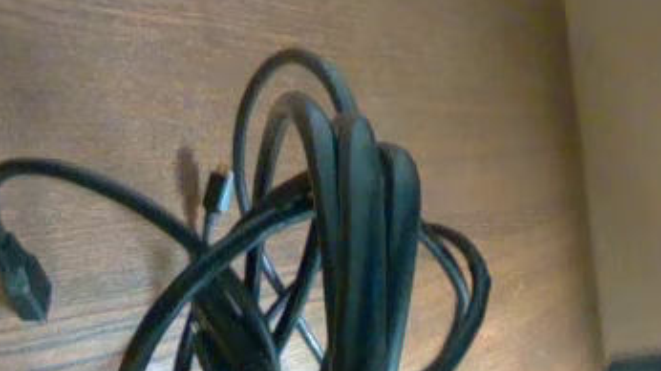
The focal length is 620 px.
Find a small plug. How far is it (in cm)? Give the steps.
Position in the image: (25, 280)
Edge pixels: (5, 236), (41, 321)
Apparent span = √((41 - 5)² + (321 - 236)²) = 92 px
Real span ≈ 4.0 cm
Depth = focal length · real span / apparent span = 620 · 4.0 / 92 = 27.0 cm
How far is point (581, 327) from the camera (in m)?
0.83
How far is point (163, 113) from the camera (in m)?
0.34
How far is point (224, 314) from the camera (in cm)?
19.8
